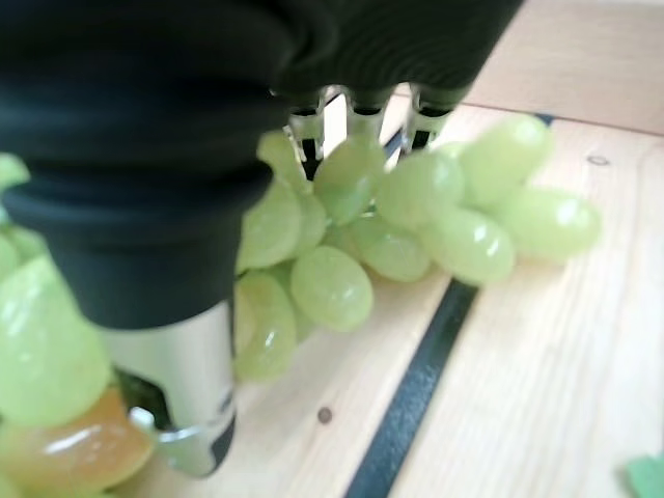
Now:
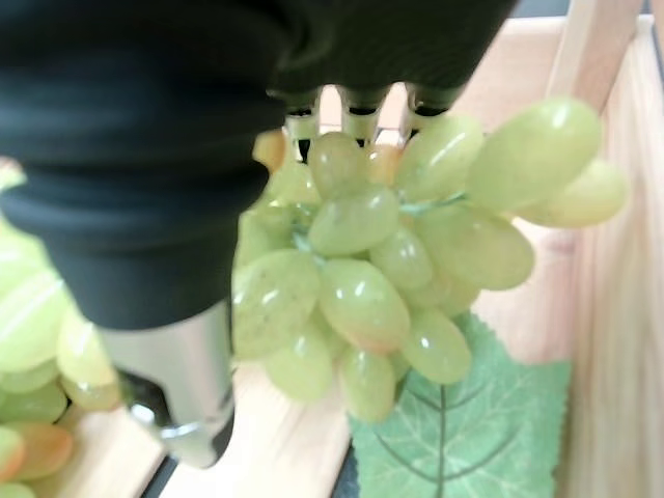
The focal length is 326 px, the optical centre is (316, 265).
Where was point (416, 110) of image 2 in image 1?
on the gripper
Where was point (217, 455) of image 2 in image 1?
on the gripper
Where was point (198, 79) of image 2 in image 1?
on the gripper
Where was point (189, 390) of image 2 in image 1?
on the gripper
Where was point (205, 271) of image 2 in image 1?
on the gripper
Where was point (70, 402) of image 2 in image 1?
hidden
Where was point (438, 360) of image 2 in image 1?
out of view
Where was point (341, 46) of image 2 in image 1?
on the gripper
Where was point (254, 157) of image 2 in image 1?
on the gripper
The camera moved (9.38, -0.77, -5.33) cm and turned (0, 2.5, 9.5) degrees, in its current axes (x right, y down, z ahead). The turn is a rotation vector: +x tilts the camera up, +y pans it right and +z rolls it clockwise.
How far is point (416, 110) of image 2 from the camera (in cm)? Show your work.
Match in image 1: it moves with the camera, so can't triangulate
Estimated depth ≈ 11.6 cm
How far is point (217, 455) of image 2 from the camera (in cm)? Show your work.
Match in image 1: it moves with the camera, so can't triangulate
Estimated depth ≈ 8.2 cm
